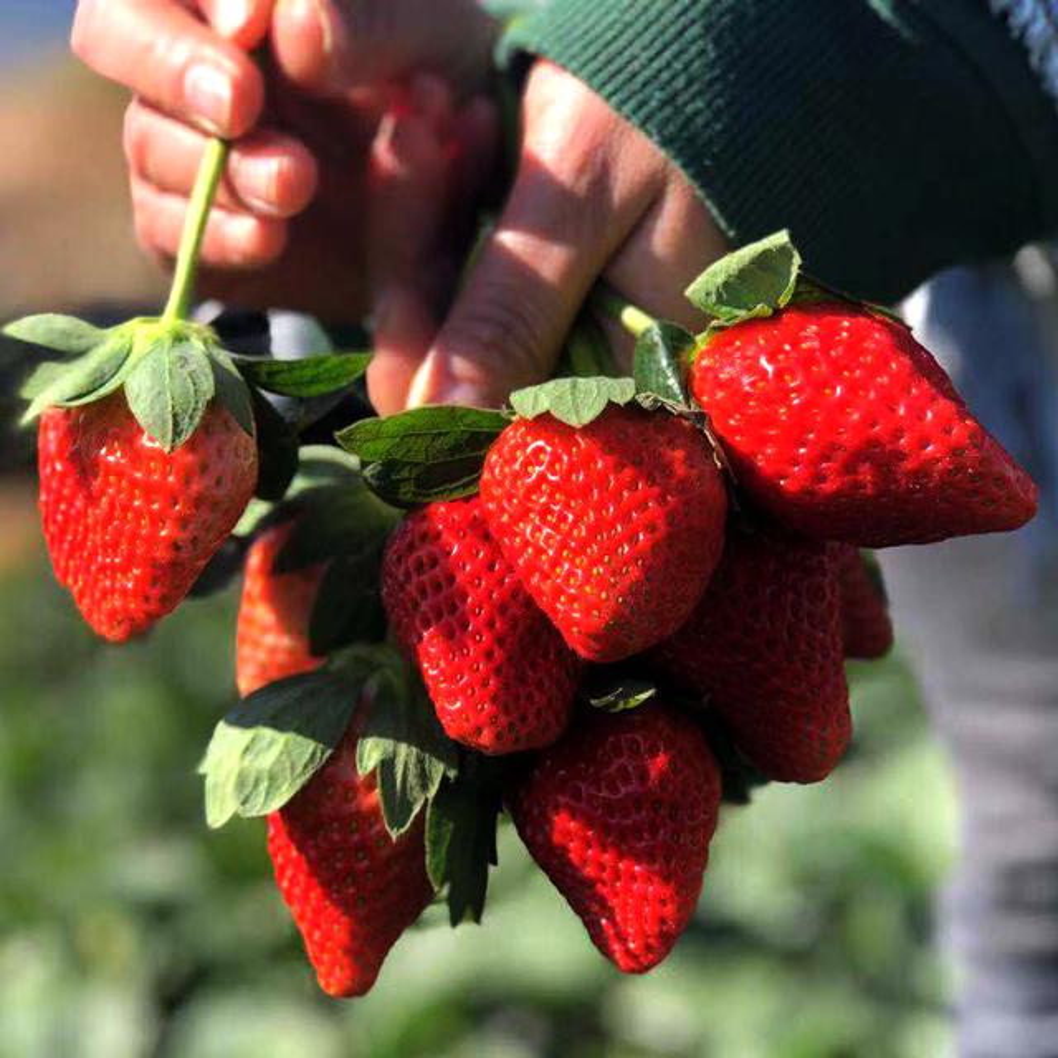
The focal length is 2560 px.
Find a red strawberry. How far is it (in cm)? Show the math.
Location: (853, 430)
Edge pixels: (701, 351), (1025, 519)
Span in pixels = sqrt((1025 - 701)^2 + (519 - 351)^2) = 365 px
Real span ≈ 5.6 cm
Depth = focal length * real span / span in pixels = 2560 * 5.6 / 365 = 39.3 cm
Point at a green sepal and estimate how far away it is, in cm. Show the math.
Location: (404, 746)
Edge pixels: (395, 657), (410, 825)
Span in pixels = sqrt((410 - 395)^2 + (825 - 657)^2) = 169 px
Real span ≈ 2.7 cm
Depth = focal length * real span / span in pixels = 2560 * 2.7 / 169 = 40.9 cm
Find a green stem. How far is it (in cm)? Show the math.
Location: (195, 230)
Edge pixels: (172, 323), (217, 139)
Span in pixels = sqrt((217 - 172)^2 + (323 - 139)^2) = 189 px
Real span ≈ 3.4 cm
Depth = focal length * real span / span in pixels = 2560 * 3.4 / 189 = 46.1 cm
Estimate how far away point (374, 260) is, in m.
0.568
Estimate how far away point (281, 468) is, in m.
0.430
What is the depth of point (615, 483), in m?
0.395
